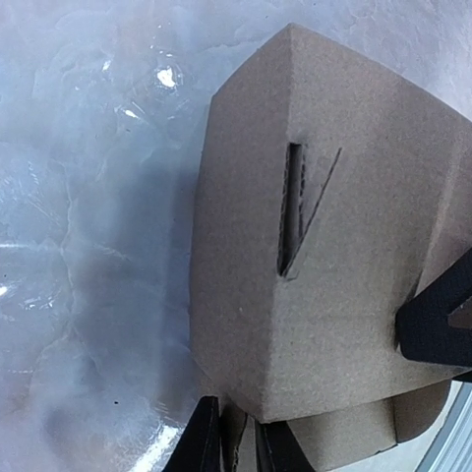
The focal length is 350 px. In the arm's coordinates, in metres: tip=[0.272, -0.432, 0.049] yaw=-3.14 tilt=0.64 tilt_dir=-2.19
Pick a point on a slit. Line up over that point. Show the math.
Slit: at (291, 225)
Spot straight below the gripper: (236, 408)
Error right in the picture: about 0.004 m
Error up in the picture: about 0.052 m
Picture right, in the arm's axes = (cos(yaw), sin(yaw)) = (cos(-3.14), sin(-3.14)) = (-1.000, -0.002)
Picture up, in the arm's axes = (-sin(yaw), cos(yaw)) = (0.002, -1.000)
Move = error right * picture right + error up * picture up = 0.004 * (-1.000, -0.002) + 0.052 * (0.002, -1.000) = (-0.004, -0.052) m
Target = tip + move = (0.272, -0.432) + (-0.004, -0.052) = (0.268, -0.484) m
Distance to move = sqrt((-0.004)^2 + (-0.052)^2) = 0.052 m
Lined up before moving (within 0.02 m)? 0.052 >= 0.02, so no
